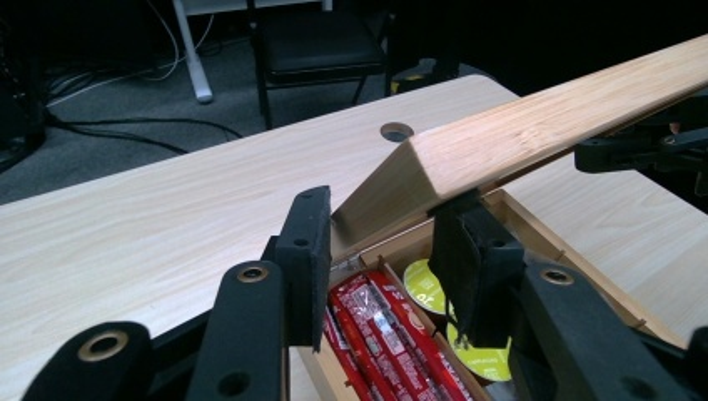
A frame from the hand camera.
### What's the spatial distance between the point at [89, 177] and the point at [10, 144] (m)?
Close to 0.338 m.

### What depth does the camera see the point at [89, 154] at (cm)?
139.9 cm from the camera.

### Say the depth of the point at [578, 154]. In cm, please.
Around 24.3 cm.

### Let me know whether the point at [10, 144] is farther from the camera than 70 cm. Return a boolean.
True

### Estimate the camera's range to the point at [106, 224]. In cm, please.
About 38.9 cm.

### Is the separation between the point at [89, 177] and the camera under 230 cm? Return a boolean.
True

